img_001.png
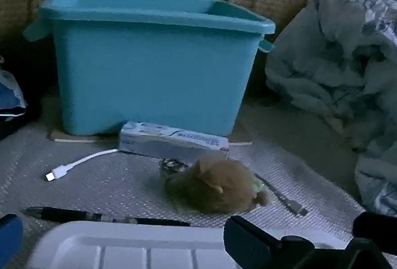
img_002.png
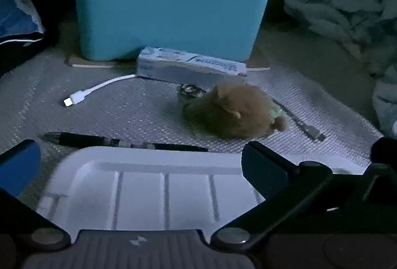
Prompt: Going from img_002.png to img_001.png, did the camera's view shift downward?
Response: no

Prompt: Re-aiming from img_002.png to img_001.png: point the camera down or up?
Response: up

